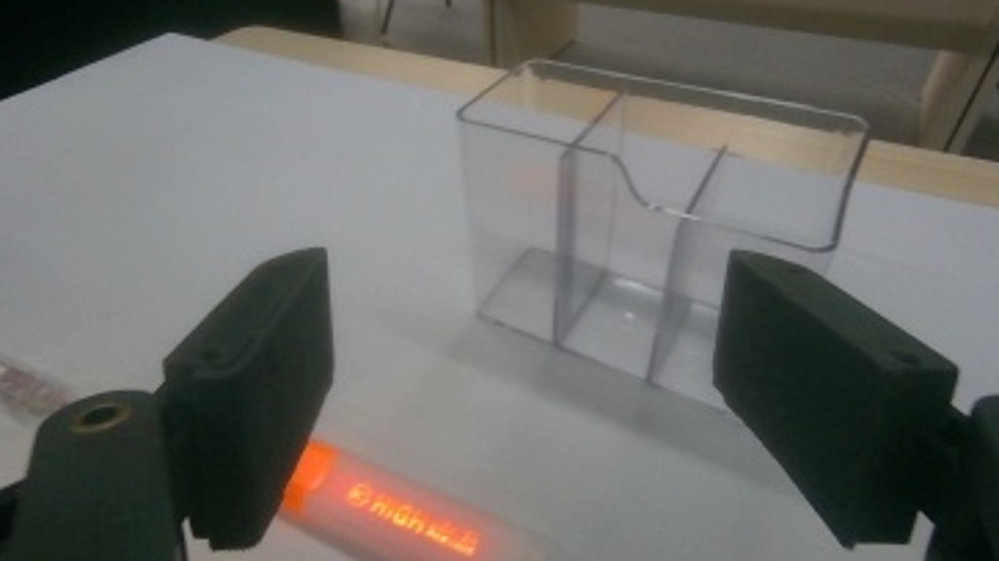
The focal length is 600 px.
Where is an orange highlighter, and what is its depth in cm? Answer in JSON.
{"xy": [392, 521], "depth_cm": 19.0}
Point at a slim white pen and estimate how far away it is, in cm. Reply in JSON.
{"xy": [31, 391], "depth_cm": 25.7}
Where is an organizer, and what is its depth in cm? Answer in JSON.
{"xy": [573, 180], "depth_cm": 20.2}
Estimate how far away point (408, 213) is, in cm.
34.6
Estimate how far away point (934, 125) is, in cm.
153.1
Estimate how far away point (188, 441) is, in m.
0.066
